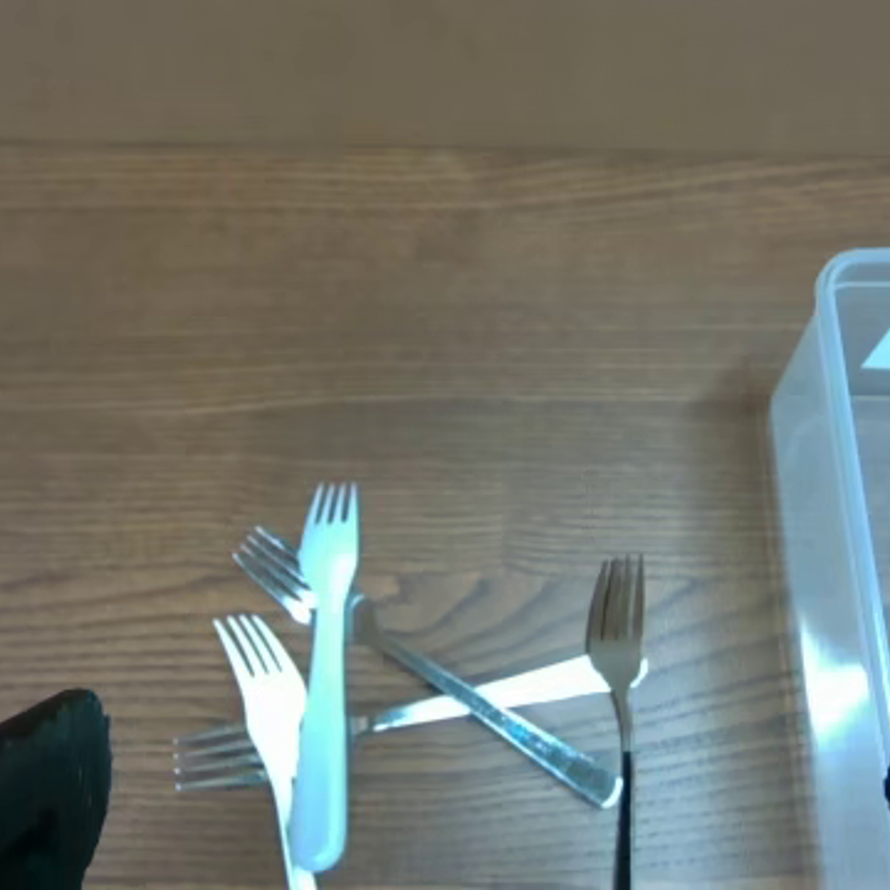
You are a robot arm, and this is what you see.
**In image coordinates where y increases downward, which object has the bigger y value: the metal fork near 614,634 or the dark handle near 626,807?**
The dark handle.

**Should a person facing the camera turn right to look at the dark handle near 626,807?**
No.

